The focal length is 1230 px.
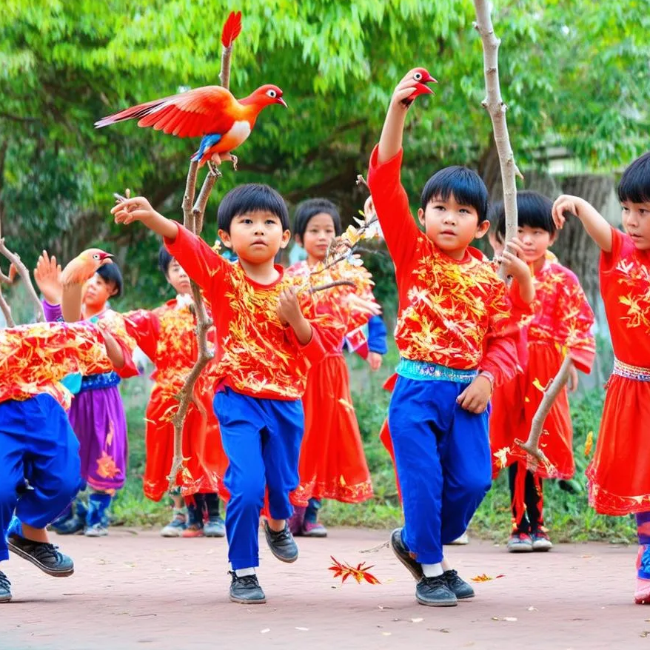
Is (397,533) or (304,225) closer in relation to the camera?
(397,533)

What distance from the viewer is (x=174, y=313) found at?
8199mm

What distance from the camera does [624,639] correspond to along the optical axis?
3.94 meters

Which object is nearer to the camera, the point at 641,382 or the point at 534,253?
the point at 641,382

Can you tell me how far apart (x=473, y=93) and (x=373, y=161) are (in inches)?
233

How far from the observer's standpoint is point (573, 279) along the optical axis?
23.1ft

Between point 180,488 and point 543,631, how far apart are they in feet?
14.3

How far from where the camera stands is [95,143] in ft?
39.4

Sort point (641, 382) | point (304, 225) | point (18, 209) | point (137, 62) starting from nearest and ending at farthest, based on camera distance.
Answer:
point (641, 382), point (304, 225), point (137, 62), point (18, 209)

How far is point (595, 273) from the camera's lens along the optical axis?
12.1 m

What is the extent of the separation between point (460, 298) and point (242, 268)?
99 cm

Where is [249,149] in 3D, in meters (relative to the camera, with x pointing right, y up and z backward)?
(-0.73, 1.68, -11.83)

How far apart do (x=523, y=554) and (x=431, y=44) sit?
4924 millimetres

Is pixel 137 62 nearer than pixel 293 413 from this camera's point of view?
No

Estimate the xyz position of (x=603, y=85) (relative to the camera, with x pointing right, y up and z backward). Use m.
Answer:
(2.53, 2.17, -11.14)

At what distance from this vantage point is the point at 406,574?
6.10 metres

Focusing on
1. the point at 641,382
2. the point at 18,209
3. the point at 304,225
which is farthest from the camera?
the point at 18,209

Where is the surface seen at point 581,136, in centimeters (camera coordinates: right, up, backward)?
(234, 172, -1120)

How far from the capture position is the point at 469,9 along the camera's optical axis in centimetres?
997

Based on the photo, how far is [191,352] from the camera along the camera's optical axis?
812 centimetres

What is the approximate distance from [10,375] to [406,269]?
1735 mm

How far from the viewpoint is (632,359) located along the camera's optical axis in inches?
187

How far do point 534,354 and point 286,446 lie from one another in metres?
2.35
